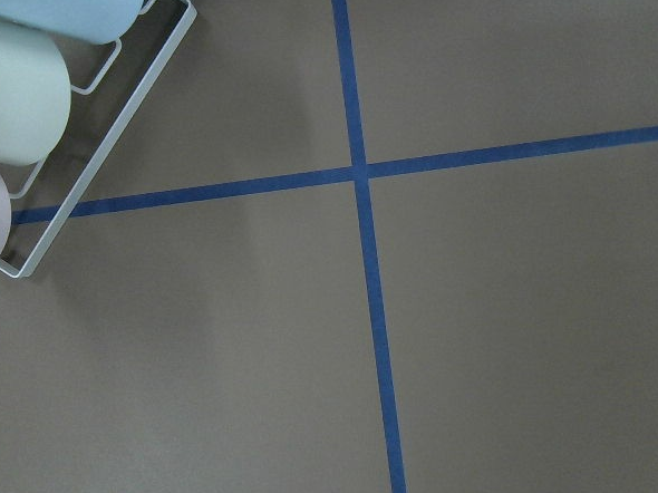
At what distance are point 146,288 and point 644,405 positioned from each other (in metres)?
0.351

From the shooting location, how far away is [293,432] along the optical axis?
0.361 m

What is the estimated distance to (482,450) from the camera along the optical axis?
35.5 centimetres

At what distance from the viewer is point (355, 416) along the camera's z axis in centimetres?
35.9

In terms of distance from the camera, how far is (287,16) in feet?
1.178

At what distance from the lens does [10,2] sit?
0.234 metres

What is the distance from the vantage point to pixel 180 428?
0.365 m

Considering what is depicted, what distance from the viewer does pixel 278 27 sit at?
0.359 m

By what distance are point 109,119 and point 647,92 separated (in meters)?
0.366

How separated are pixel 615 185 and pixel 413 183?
5.28 inches

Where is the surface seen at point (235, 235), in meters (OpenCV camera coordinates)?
(-0.065, -0.007, 0.362)

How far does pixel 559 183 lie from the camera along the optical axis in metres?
0.352

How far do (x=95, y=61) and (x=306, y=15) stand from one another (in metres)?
0.150

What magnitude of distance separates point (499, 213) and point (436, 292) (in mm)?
68

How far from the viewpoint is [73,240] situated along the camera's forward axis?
1.204ft

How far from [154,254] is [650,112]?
0.351 metres

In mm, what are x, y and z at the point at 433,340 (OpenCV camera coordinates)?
(72, 65, 356)

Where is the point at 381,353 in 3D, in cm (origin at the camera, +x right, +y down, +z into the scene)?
(3.7, 7.4, 35.8)
